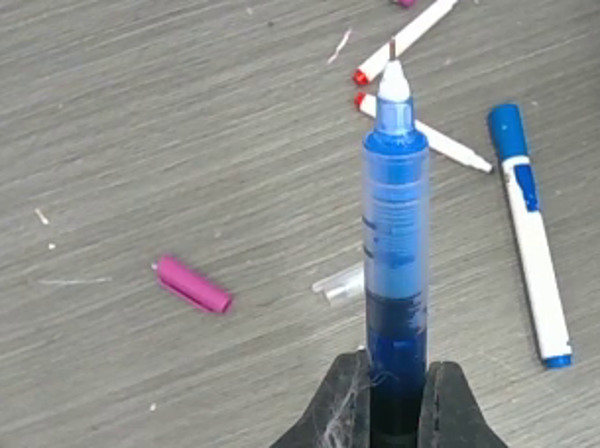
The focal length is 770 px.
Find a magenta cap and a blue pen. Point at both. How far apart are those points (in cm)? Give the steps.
Magenta cap: pixel (176, 276), depth ~ 39.2 cm
Blue pen: pixel (394, 148), depth ~ 10.1 cm
Difference across the image ~ 11.3 cm
Depth difference = 39.2 - 10.1 = 29.1 cm
Straight-line distance = sqrt(difference across the image**2 + depth difference**2) = sqrt(11.3**2 + 29.1**2) = 31.2 cm
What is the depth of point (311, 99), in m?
0.42
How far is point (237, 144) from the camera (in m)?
0.42
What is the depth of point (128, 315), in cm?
39.7
